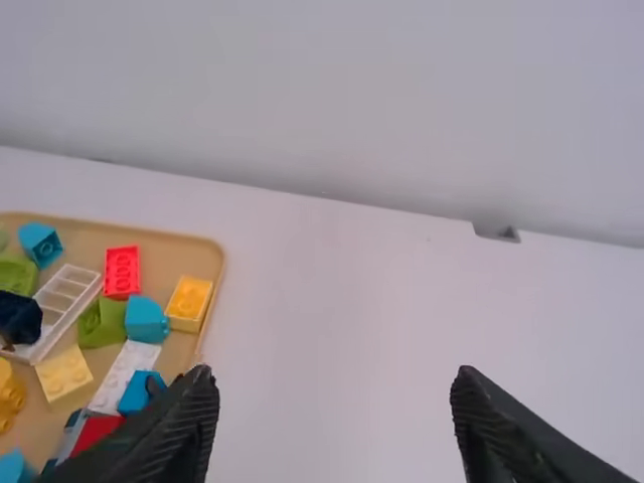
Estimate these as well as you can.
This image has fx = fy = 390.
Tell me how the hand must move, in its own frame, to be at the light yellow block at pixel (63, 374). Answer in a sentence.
Using the gripper's own axes, the move from the fingertips to the light yellow block at pixel (63, 374) is 8.2 inches to the left, 6.0 inches down and 6.2 inches forward.
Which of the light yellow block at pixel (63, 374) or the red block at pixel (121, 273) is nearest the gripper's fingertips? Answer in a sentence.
Among the light yellow block at pixel (63, 374) and the red block at pixel (121, 273), the end effector's fingertips are closer to the light yellow block.
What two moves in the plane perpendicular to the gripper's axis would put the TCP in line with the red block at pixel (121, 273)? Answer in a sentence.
To line the gripper up with the red block at pixel (121, 273) in its own frame, it should move 8.4 inches to the left and 5.0 inches down.
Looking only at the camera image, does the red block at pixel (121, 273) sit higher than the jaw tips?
Yes.
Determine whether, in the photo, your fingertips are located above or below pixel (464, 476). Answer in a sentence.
In the photo, the fingertips are above pixel (464, 476).
